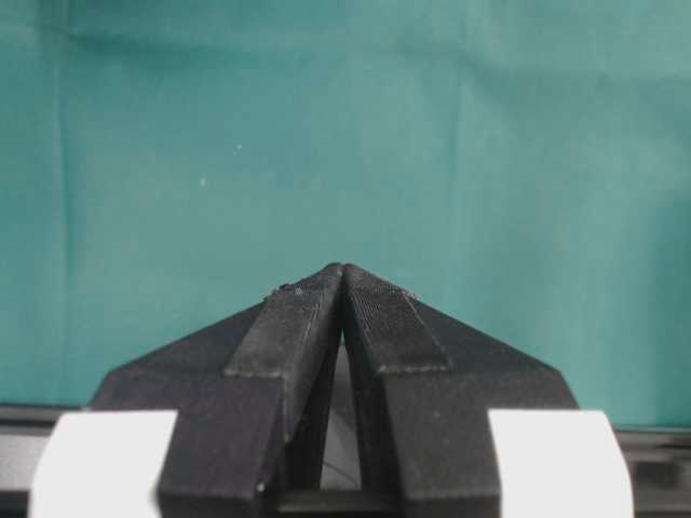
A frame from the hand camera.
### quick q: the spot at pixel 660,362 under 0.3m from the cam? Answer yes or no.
No.

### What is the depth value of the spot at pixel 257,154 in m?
0.432m.

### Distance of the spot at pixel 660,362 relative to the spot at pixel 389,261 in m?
0.198m.

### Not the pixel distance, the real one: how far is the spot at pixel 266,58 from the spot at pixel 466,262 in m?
0.182m.

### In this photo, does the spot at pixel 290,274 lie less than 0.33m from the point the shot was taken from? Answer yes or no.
No.

